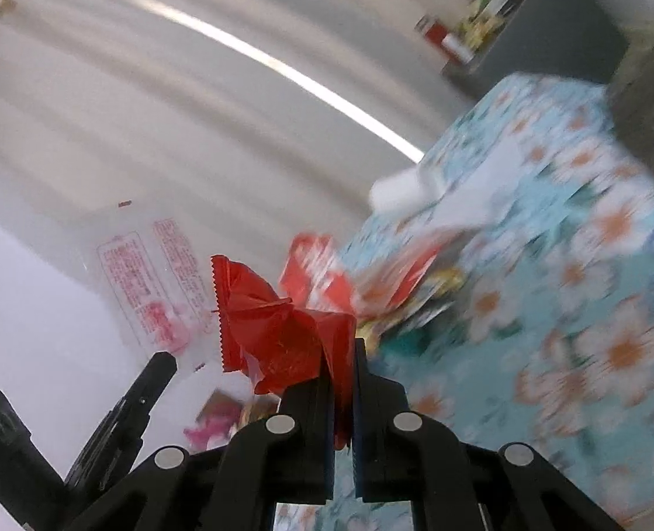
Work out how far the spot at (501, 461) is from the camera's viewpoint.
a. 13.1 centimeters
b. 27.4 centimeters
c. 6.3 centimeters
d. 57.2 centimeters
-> c
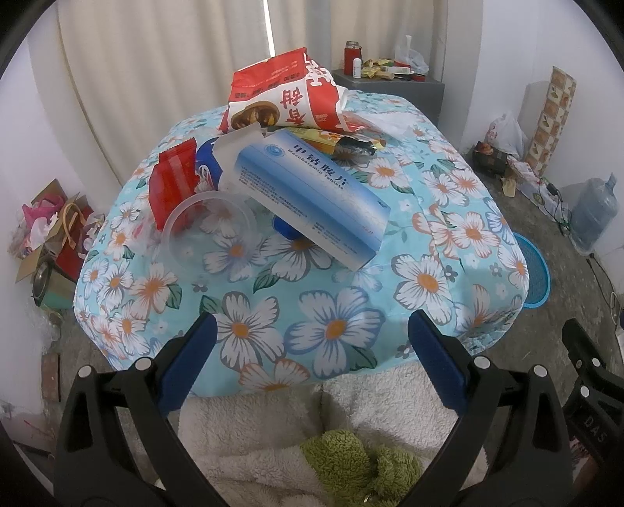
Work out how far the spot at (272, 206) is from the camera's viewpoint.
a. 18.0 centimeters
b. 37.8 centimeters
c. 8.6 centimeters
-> a
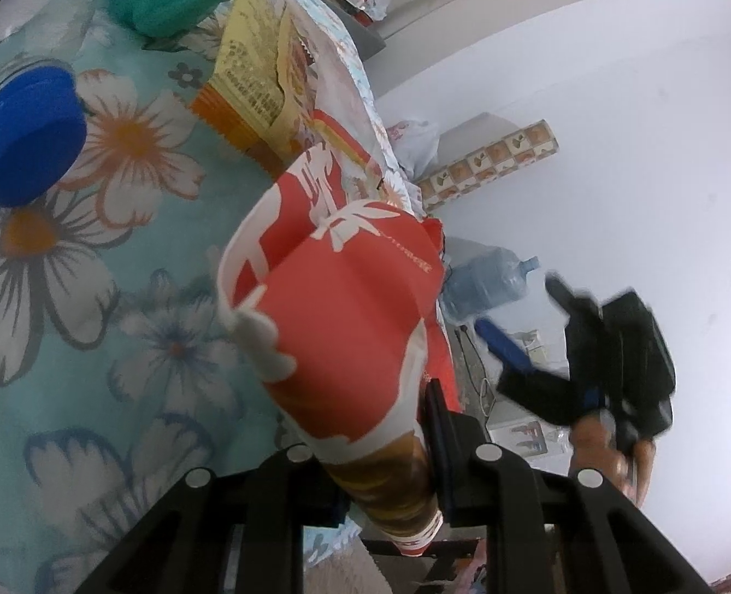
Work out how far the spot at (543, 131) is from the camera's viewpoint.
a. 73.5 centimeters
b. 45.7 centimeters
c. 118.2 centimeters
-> c
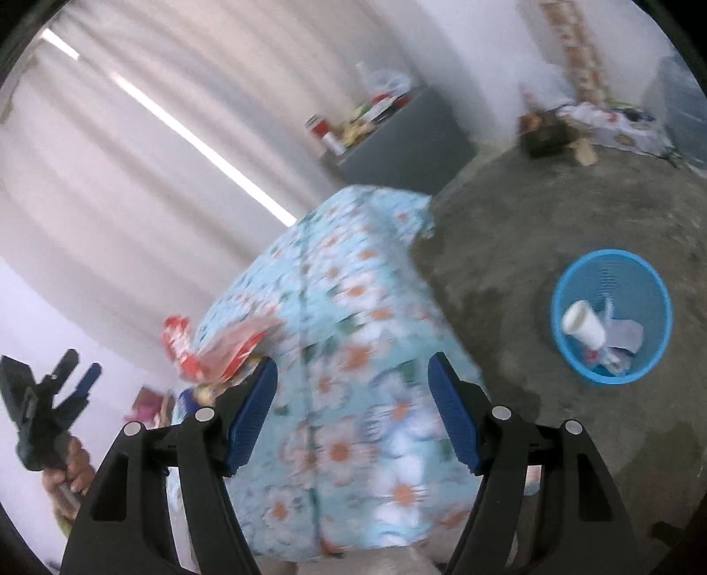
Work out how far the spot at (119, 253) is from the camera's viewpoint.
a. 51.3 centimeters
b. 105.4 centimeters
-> b
